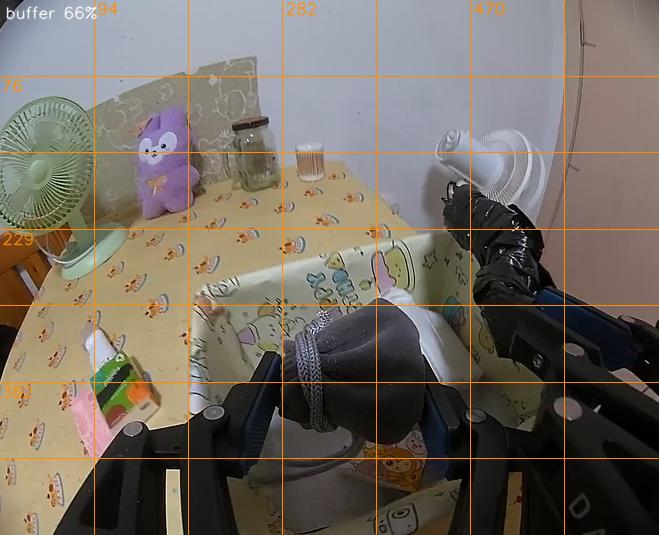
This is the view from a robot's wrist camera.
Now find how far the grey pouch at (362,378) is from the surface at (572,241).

1174 millimeters

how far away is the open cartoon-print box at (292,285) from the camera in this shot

178 millimeters

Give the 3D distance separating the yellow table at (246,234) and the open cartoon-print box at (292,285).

260 millimeters

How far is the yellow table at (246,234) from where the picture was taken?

410 millimeters

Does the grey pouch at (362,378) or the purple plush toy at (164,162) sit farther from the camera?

the purple plush toy

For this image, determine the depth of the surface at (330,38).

488 millimeters

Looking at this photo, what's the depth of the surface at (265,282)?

172 millimeters

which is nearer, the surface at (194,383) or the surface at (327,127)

the surface at (194,383)

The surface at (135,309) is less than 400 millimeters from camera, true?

yes

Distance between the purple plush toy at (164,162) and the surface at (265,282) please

452 millimeters

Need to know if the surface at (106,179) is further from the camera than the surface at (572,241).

no

